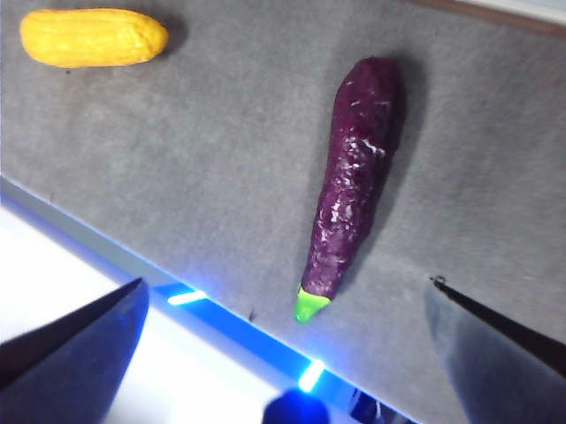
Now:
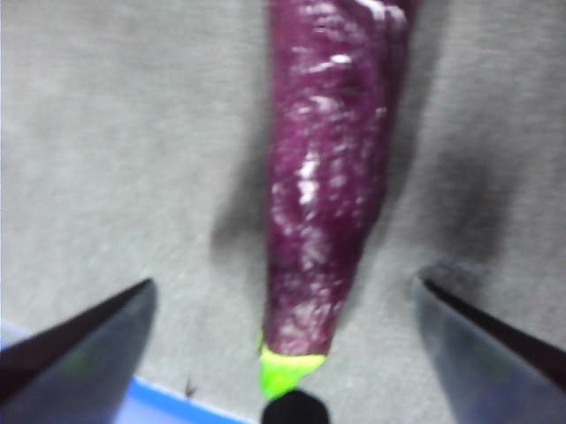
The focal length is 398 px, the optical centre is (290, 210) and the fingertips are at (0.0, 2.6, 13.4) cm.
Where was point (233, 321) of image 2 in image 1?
[284, 280]
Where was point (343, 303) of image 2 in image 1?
[343, 273]
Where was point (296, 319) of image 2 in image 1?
[320, 276]
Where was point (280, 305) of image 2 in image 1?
[313, 268]
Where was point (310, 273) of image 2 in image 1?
[330, 254]
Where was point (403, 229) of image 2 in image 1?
[381, 245]
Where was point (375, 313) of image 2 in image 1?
[360, 288]
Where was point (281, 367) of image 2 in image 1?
[307, 300]
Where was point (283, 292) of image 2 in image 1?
[315, 261]
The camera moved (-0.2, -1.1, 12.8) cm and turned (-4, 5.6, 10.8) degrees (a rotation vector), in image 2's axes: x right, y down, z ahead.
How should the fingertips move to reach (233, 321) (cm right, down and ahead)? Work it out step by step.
Same point in image 1: (284, 280)
Lens distortion: small
Corrected for the turn = (284, 280) rotated by (4, -5.6, -10.8) degrees = (256, 256)
Disparity in y = 256 − 321 = -65 px
Pixels from centre = 256 − 210 = 46 px
Depth = (focal length × move down − pixels from centre × move ahead) / disparity = (398 × (-1.1) − 46 × 12.8) / (-65) = (-437.8 − 588.8) / (-65) = -1026.6 / (-65) = 15.8 cm
Right of the camera = (x − centre x) × depth / focal length = (233 − 290) × 15.8 / 398 = -2.3 cm
Down from the camera = (y − centre y) × depth / focal length = (321 − 210) × 15.8 / 398 = 4.4 cm
From the fingertips = (right, down, depth) − fingertips = (-2.3, 4.4, 15.8) − (0.0, 2.6, 13.4) = (-2.3, 1.8, 2.4) cm
Between the fingers? no
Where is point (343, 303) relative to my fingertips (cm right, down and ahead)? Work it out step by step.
Same point in image 1: (343, 273)
Lens distortion: small
Corrected for the turn = (343, 273) rotated by (4, -5.6, -10.8) degrees = (312, 237)
Disparity in y = 237 − 303 = -66 px
Pixels from centre = 237 − 210 = 27 px
Depth = (focal length × move down − pixels from centre × move ahead) / disparity = (398 × (-1.1) − 27 × 12.8) / (-66) = (-437.8 − 345.6) / (-66) = -783.4 / (-66) = 11.9 cm
Right of the camera = (x − centre x) × depth / focal length = (343 − 290) × 11.9 / 398 = 1.6 cm
Down from the camera = (y − centre y) × depth / focal length = (303 − 210) × 11.9 / 398 = 2.8 cm
From the fingertips = (right, down, depth) − fingertips = (1.6, 2.8, 11.9) − (0.0, 2.6, 13.4) = (1.6, 0.2, -1.5) cm
Between the fingers? yes
